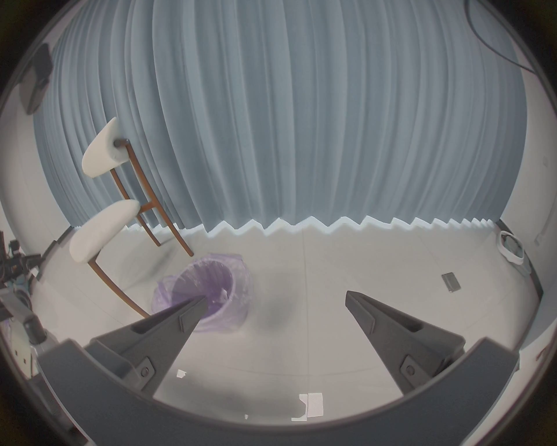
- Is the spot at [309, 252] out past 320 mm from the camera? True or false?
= true
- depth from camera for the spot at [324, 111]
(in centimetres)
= 55.6
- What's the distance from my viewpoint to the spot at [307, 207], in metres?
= 0.892
